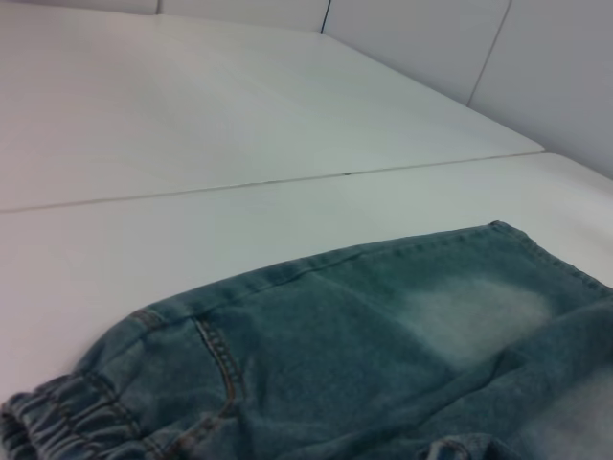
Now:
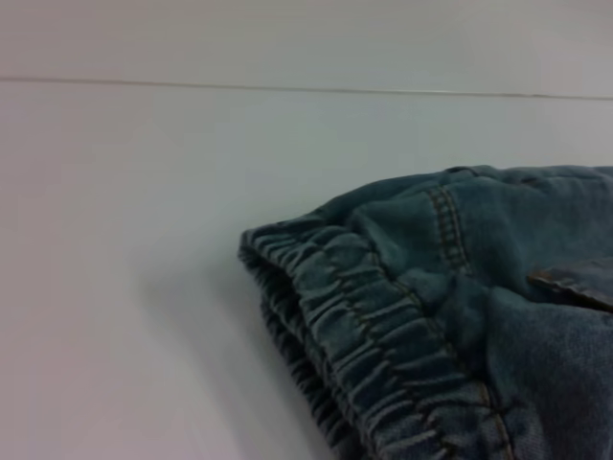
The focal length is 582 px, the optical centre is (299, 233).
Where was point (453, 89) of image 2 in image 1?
[206, 191]
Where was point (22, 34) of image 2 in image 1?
out of view
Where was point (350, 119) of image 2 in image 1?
[109, 232]
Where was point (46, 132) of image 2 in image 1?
out of view
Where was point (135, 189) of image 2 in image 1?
out of view
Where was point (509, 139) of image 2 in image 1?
[254, 228]
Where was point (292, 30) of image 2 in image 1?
[49, 154]
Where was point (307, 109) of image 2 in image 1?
[66, 229]
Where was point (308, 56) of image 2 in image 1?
[66, 178]
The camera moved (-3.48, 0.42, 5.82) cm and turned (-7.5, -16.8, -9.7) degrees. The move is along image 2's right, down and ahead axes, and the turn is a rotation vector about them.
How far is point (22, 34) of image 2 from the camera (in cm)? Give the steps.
Same point in image 1: out of view, so can't triangulate
Depth ≈ 35.5 cm
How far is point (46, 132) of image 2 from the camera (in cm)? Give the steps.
Same point in image 1: out of view, so can't triangulate
Depth ≈ 29.2 cm
